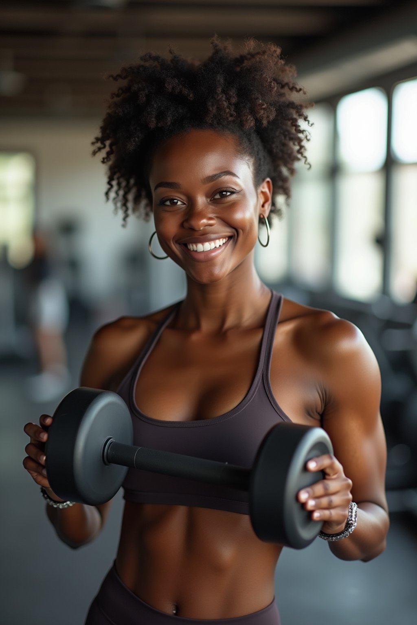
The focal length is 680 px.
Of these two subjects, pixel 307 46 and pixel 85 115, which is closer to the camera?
pixel 307 46

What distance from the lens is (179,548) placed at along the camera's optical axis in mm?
1037

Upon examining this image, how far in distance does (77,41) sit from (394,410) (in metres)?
3.52

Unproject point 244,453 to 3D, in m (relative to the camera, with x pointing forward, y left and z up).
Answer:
(0.98, -0.05, -0.20)

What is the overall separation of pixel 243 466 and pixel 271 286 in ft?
19.3

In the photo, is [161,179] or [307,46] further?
[307,46]

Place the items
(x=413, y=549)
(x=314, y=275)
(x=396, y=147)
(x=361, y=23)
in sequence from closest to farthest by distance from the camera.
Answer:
(x=413, y=549) < (x=361, y=23) < (x=396, y=147) < (x=314, y=275)

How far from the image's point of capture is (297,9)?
4.04 m

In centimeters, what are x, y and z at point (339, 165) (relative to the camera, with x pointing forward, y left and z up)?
(582, -111, 126)

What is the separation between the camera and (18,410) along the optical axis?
4590mm

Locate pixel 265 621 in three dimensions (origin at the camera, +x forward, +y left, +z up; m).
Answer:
(1.03, -0.09, -0.47)

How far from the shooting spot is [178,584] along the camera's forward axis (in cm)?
103

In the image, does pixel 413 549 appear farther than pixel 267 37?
No

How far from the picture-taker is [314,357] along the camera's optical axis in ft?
3.40

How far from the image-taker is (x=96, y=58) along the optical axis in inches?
218

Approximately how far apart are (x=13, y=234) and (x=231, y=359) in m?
8.49

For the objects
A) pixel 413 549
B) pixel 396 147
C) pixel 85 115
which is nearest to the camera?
pixel 413 549

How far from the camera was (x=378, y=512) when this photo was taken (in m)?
1.05

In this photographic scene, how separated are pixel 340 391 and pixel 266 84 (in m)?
0.54

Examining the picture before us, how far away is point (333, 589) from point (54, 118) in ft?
25.1

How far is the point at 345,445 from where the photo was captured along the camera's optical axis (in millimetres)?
1028

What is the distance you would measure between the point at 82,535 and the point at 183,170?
65cm

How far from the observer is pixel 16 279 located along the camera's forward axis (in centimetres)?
621
